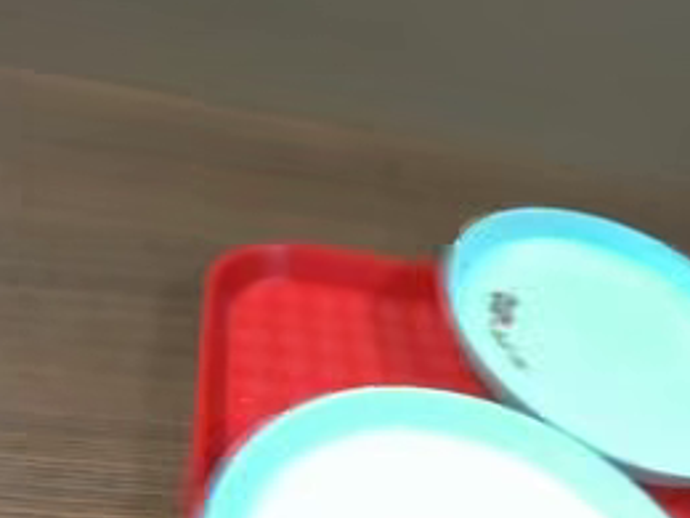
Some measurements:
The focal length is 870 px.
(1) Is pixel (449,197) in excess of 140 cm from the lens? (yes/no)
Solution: No
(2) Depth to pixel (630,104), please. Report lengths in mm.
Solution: Its depth is about 657 mm.
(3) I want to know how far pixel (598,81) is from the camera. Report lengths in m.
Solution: 0.642 m.
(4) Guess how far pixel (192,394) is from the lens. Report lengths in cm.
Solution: The depth is 36.3 cm.
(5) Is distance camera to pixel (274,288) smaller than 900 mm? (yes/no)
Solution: Yes
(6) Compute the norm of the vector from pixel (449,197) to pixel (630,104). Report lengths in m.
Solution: I get 0.186 m.
